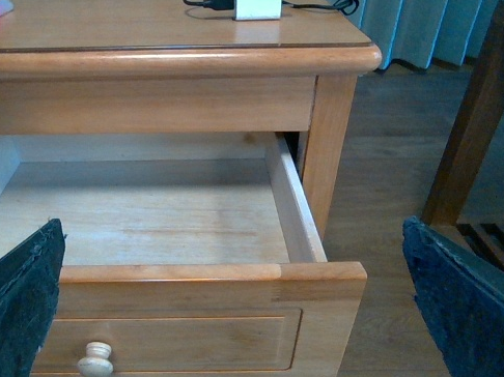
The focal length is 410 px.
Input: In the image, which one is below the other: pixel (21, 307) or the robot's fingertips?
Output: Pixel (21, 307) appears below the robot's fingertips in the image.
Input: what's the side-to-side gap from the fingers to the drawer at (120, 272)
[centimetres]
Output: 5.5cm to the left or so.
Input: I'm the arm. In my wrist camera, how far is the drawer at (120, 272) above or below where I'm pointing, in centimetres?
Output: Target offset 14.3cm down.
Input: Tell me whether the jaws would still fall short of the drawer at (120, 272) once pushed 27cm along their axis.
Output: no
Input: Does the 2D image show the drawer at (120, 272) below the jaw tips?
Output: Yes.
